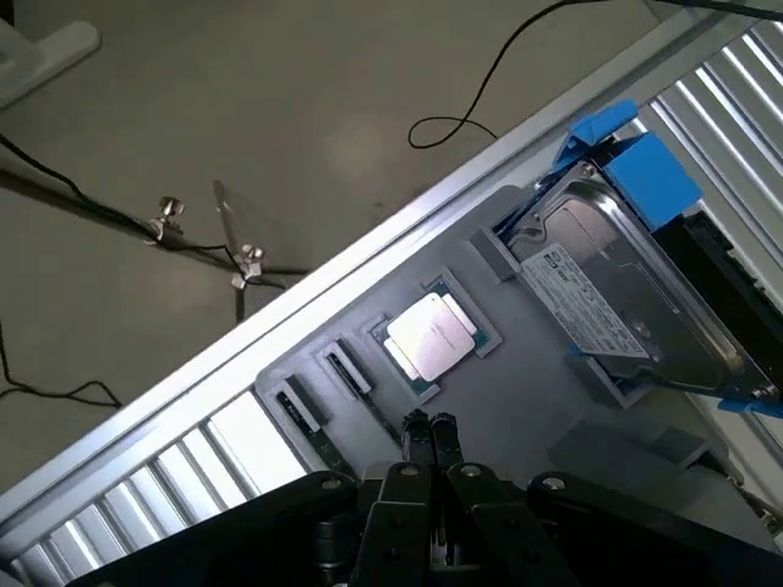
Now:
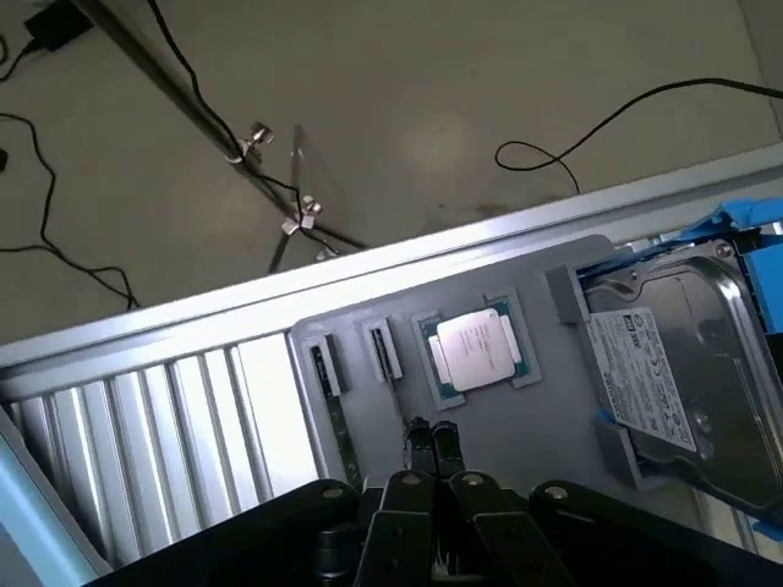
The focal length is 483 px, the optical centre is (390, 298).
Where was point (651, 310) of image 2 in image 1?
[560, 243]
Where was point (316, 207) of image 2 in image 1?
[257, 252]
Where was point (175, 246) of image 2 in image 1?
[141, 339]
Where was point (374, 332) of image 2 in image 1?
[329, 357]
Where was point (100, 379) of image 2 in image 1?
[92, 502]
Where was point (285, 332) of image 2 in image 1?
[251, 388]
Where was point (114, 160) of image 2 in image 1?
[51, 280]
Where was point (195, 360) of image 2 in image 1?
[175, 448]
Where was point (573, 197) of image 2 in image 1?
[473, 158]
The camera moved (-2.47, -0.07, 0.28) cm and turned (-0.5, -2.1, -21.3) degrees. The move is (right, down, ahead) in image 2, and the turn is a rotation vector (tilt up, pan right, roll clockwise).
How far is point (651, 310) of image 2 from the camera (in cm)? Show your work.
In image 1: (560, 243)
Lens distortion: small
Corrected for the turn = (560, 243) rotated by (0.5, 2.1, 21.3) degrees = (589, 308)
Disparity in x = 589 - 651 = -62 px
Pixels from centre = 589 - 390 = 199 px
Depth = (focal length * move right - pixels from centre * move ahead) / disparity = (483 * (-2.47) - 199 * 0.28) / (-62) = (-1193.01 - 55.72) / (-62) = -1248.73 / (-62) = 20.1 cm
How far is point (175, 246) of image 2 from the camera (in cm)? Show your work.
In image 1: (141, 339)
Lens distortion: small
Corrected for the turn = (141, 339) rotated by (0.5, 2.1, 21.3) degrees = (165, 246)
Disparity in x = 165 - 175 = -10 px
Pixels from centre = 165 - 390 = -225 px
Depth = (focal length * move right - pixels from centre * move ahead) / disparity = (483 * (-2.47) - (-225) * 0.28) / (-10) = (-1193.01 - (-63)) / (-10) = -1130.01 / (-10) = 113.0 cm
